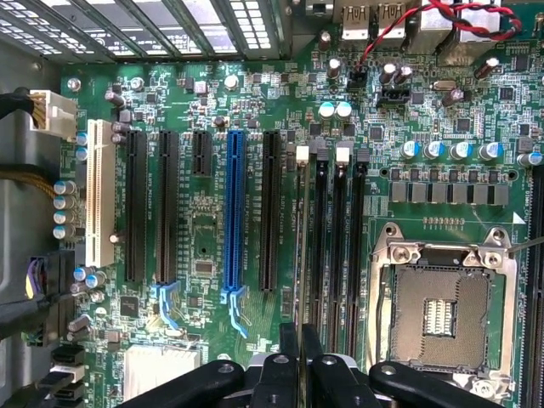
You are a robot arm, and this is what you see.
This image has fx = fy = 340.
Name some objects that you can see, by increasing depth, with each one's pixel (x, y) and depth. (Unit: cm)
1. cylindrical capacitor: [531, 159], 17.0 cm
2. cylindrical capacitor: [455, 96], 17.1 cm
3. cylindrical capacitor: [484, 70], 17.2 cm
4. cylindrical capacitor: [493, 150], 17.2 cm
5. cylindrical capacitor: [405, 72], 17.3 cm
6. cylindrical capacitor: [388, 71], 17.4 cm
7. cylindrical capacitor: [460, 150], 17.4 cm
8. cylindrical capacitor: [433, 150], 17.6 cm
9. cylindrical capacitor: [334, 65], 17.7 cm
10. cylindrical capacitor: [409, 150], 17.8 cm
11. black expansion slot: [359, 175], 18.1 cm
12. cylindrical capacitor: [343, 110], 18.1 cm
13. cylindrical capacitor: [326, 110], 18.2 cm
14. green computer motherboard: [382, 215], 18.8 cm
15. black expansion slot: [271, 178], 19.0 cm
16. white expansion slot: [101, 152], 19.2 cm
17. cylindrical capacitor: [110, 96], 19.3 cm
18. black expansion slot: [168, 159], 19.5 cm
19. black expansion slot: [136, 172], 19.7 cm
20. cylindrical capacitor: [82, 321], 20.7 cm

